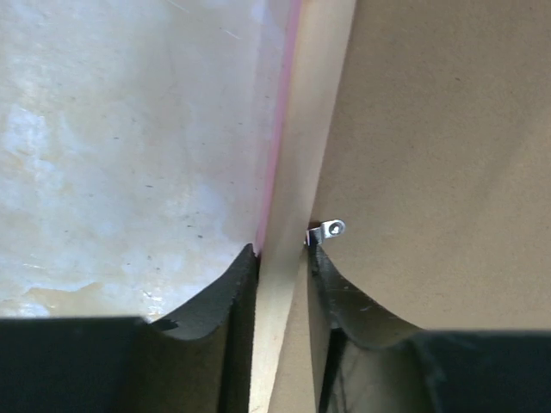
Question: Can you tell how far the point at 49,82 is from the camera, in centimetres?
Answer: Depth: 11.9 centimetres.

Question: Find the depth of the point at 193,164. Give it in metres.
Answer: 0.137 metres, roughly.

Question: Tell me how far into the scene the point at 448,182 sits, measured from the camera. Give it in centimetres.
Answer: 14.9 centimetres.

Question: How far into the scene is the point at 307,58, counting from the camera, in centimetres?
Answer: Its depth is about 11.9 centimetres.

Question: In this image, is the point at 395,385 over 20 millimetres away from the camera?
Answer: Yes

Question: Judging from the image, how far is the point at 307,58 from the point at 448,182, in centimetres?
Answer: roughly 7.7 centimetres

